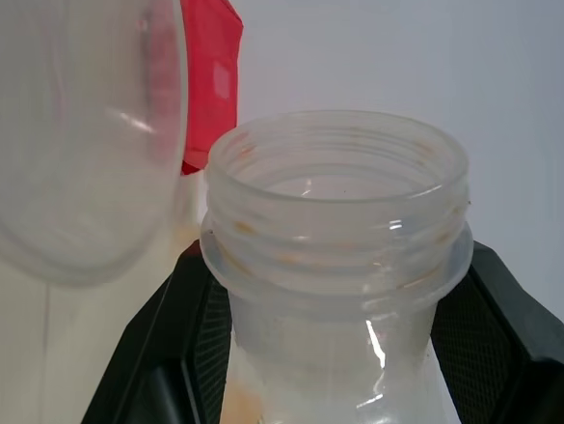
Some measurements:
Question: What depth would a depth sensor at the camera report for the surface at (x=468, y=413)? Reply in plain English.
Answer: The camera is 69 millimetres from the surface at (x=468, y=413).

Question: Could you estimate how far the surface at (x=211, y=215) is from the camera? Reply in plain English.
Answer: About 72 millimetres from the camera.

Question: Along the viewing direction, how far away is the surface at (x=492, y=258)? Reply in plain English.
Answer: Its depth is about 71 millimetres.

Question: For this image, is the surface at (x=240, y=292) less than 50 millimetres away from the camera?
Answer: no

